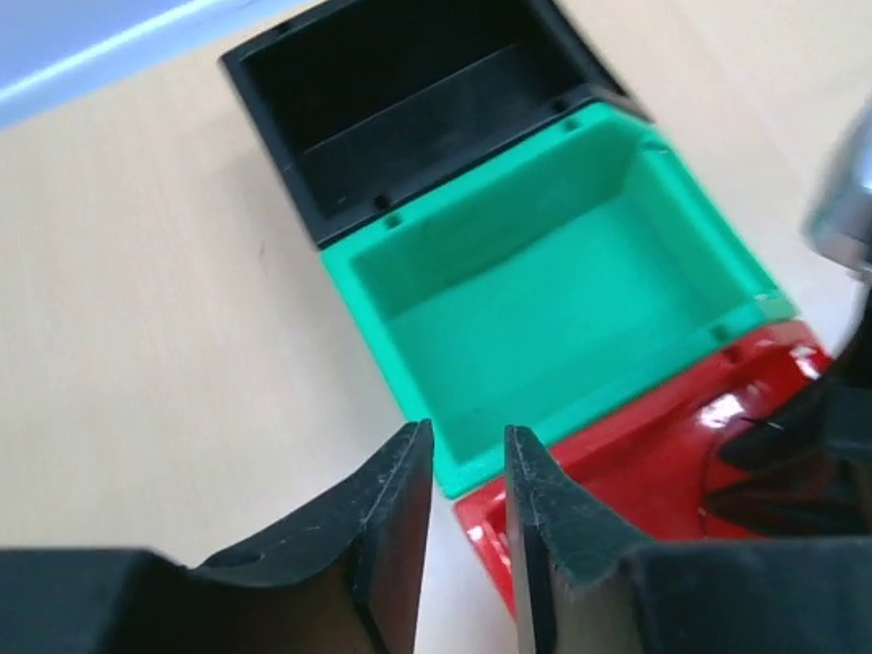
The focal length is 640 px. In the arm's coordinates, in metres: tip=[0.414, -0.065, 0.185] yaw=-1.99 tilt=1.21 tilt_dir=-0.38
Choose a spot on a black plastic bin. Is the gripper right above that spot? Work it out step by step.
Black plastic bin: pixel (394, 87)
Where the gripper would land: (501, 488)
Error right in the image ≈ -0.064 m
Error up in the image ≈ 0.239 m
Image right, in the arm's axes = (cos(yaw), sin(yaw)) = (cos(-1.99), sin(-1.99)) = (-0.407, -0.913)
Image up, in the arm's axes = (-sin(yaw), cos(yaw)) = (0.913, -0.407)
Move = error right × image right + error up × image up = -0.064 × (-0.407, -0.913) + 0.239 × (0.913, -0.407) = (0.244, -0.039) m
Goal = tip + move = (0.414, -0.065) + (0.244, -0.039) = (0.658, -0.104) m
Distance to move = √(0.244² + (-0.039)²) = 0.247 m
Lined up (within 0.02 m)? 0.247 ≥ 0.02, so no
